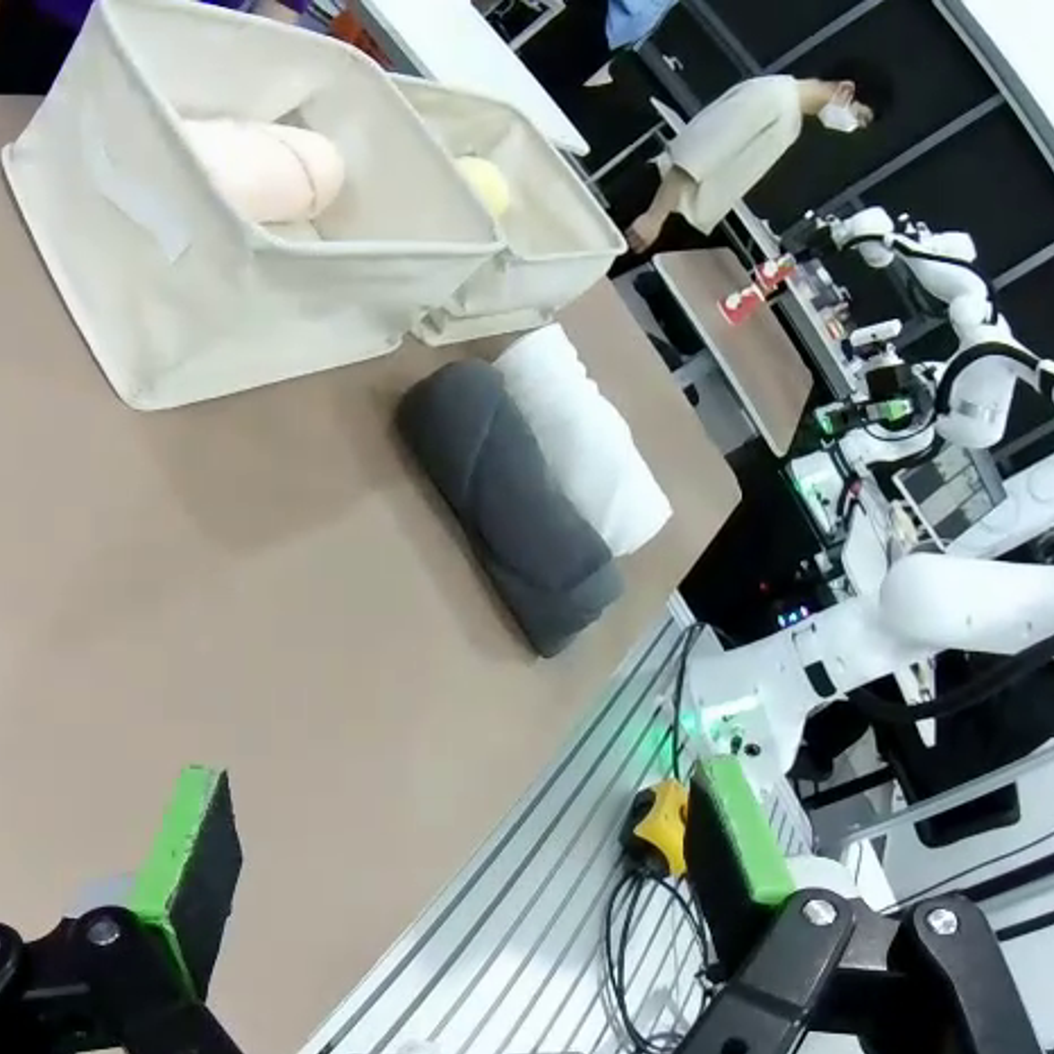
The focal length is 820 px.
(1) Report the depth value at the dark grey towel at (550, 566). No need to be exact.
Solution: 0.56 m
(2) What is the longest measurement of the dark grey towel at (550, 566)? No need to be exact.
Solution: 0.21 m
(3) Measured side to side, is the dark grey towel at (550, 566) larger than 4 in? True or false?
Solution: false
